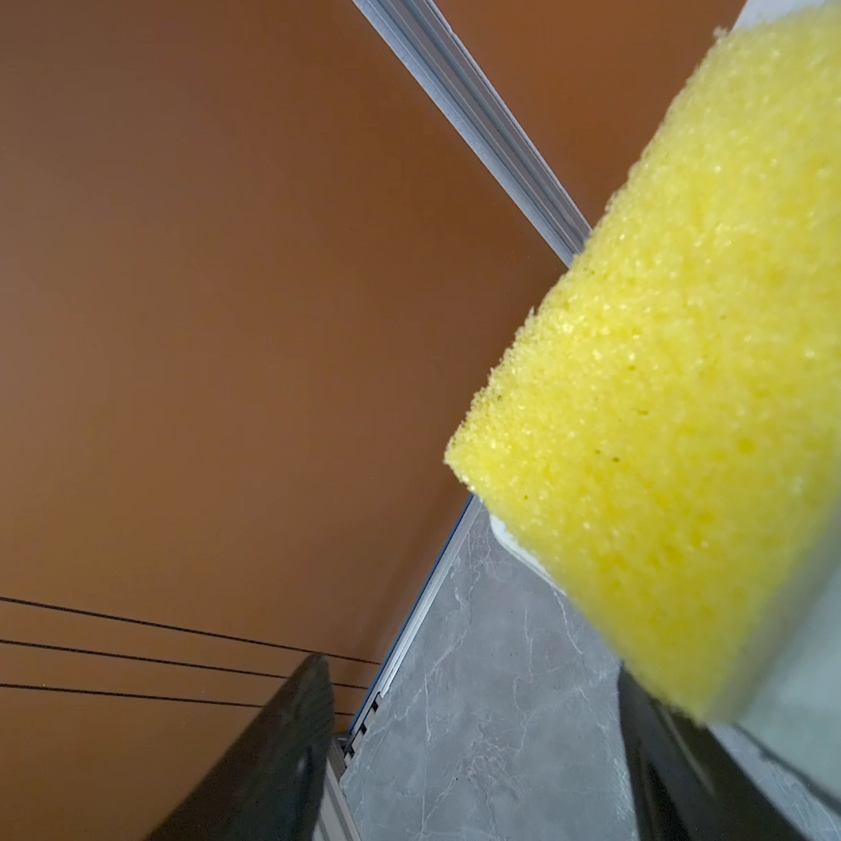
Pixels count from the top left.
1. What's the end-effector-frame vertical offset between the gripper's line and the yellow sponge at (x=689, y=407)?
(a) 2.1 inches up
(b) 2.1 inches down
a
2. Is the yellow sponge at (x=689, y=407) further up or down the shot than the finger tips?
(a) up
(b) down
a
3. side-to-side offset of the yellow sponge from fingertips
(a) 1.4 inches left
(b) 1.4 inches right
b
